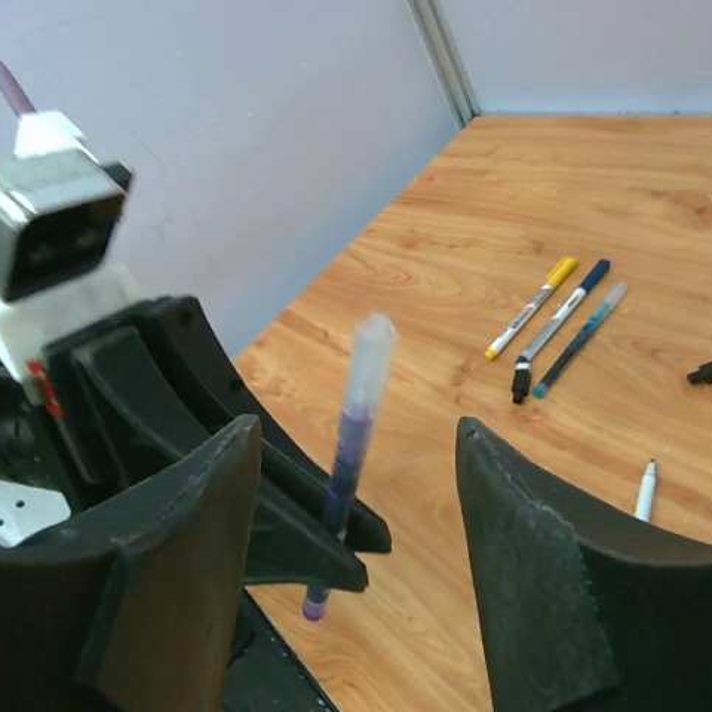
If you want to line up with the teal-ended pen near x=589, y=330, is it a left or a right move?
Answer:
Right, I think.
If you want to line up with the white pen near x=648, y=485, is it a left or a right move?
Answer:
Right, I think.
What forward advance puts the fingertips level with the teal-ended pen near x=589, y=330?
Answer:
27.3 centimeters from the fingertips.
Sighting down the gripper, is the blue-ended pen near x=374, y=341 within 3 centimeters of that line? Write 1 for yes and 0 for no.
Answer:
1
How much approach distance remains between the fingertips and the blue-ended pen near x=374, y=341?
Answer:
That'd be 2.2 centimeters.
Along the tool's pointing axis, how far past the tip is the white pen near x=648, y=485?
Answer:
10.9 centimeters from the fingertips.
